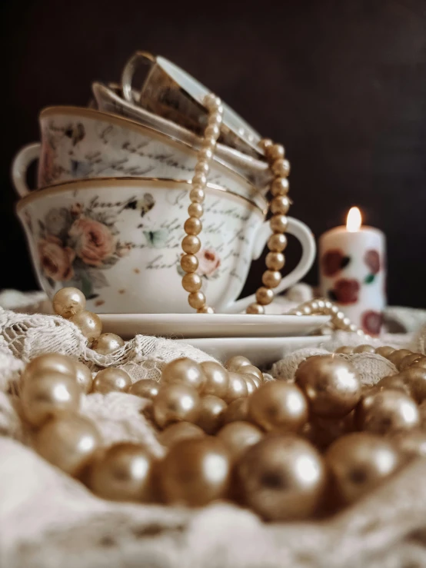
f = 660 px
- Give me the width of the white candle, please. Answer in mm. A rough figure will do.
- ~40 mm.
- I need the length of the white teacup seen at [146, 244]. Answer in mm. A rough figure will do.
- ~138 mm.
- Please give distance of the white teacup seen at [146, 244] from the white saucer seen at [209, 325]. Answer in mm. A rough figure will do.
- ~71 mm.
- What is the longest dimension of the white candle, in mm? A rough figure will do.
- ~77 mm.
